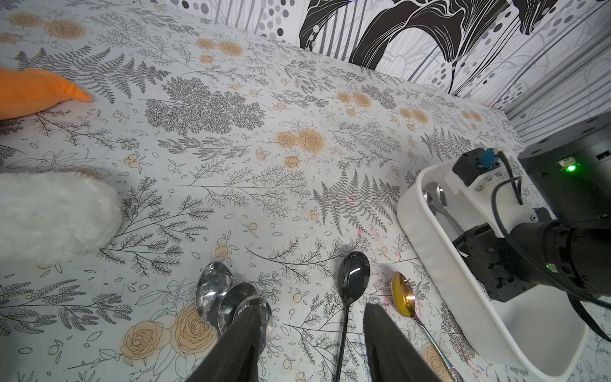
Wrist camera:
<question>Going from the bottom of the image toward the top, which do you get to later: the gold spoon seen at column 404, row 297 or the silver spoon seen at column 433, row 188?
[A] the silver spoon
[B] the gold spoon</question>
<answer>A</answer>
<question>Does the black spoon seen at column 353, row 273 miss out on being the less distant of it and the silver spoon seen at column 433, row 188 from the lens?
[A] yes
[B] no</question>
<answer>B</answer>
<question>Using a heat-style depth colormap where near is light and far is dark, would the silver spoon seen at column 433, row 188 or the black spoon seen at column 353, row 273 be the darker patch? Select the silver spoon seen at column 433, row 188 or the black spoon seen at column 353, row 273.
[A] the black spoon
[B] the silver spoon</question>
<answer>B</answer>
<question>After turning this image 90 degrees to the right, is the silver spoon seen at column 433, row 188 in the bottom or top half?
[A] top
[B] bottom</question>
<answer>B</answer>
